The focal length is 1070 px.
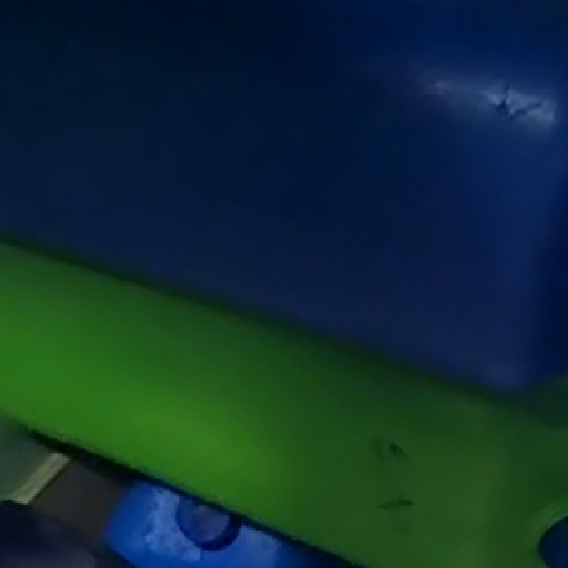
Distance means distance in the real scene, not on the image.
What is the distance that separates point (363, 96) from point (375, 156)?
2.5 cm

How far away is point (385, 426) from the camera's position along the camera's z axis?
0.554 meters

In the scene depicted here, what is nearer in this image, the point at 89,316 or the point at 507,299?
the point at 507,299

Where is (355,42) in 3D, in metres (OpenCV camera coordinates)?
(0.029, -0.099, 0.447)

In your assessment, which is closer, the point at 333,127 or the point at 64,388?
the point at 333,127

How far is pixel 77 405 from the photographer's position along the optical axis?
26.19 inches

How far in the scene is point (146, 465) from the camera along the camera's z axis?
0.670 metres

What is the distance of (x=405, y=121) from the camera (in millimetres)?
443

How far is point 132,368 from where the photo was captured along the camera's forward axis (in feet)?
2.050

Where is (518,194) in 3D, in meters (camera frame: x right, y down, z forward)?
(0.093, -0.035, 0.427)

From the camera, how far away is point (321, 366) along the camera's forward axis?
553 millimetres

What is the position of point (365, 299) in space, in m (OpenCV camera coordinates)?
(0.037, 0.007, 0.487)

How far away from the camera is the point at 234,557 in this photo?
0.735 metres

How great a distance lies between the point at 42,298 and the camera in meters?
0.630

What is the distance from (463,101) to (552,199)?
0.170 feet

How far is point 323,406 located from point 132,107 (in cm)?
18.3

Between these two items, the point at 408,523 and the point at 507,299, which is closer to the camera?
the point at 507,299

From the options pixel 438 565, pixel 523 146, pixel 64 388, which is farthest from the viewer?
pixel 64 388

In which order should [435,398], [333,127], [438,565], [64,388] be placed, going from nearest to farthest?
[333,127] < [435,398] < [438,565] < [64,388]

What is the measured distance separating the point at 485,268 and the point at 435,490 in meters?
0.161

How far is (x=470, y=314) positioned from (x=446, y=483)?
0.130 meters

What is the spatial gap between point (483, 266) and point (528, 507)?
173 millimetres

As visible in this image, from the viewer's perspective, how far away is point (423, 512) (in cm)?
57.1
